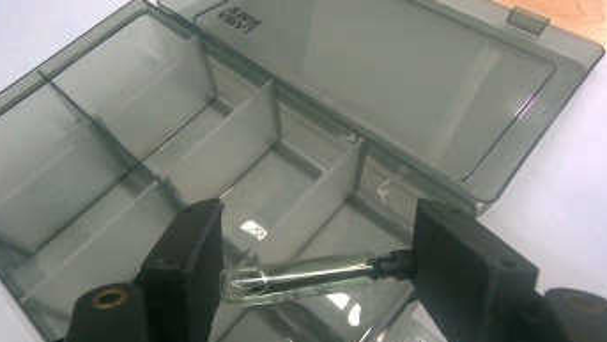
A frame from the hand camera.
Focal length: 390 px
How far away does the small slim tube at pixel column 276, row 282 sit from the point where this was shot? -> Roughly 8 cm from the viewpoint.
